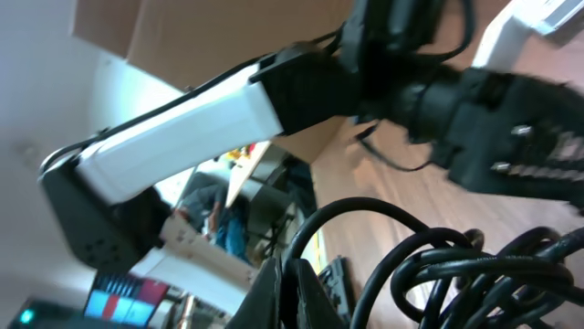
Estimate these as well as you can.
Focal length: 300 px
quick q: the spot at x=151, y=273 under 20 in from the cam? yes
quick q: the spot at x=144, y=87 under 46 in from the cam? no
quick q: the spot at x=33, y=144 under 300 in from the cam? yes
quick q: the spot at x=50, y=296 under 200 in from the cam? yes
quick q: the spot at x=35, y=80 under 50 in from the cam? no
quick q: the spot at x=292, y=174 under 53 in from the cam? no
